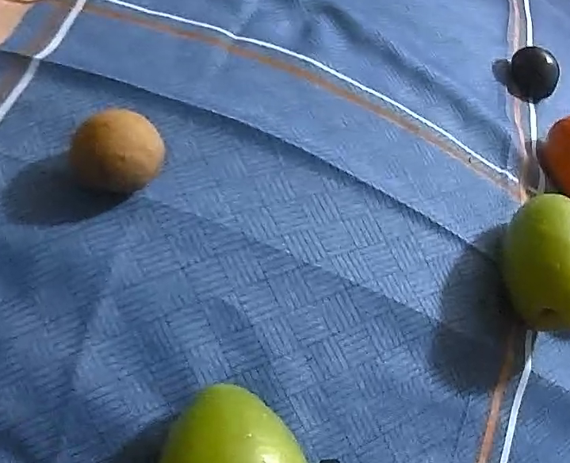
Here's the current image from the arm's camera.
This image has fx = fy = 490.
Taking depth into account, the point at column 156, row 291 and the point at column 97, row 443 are 45 millimetres apart.
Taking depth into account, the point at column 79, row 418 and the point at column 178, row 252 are 54 millimetres apart.
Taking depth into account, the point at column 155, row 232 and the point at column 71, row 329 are 37 millimetres apart.
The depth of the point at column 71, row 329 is 121 millimetres.
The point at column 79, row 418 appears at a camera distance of 112 millimetres.
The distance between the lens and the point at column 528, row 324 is 152 millimetres.
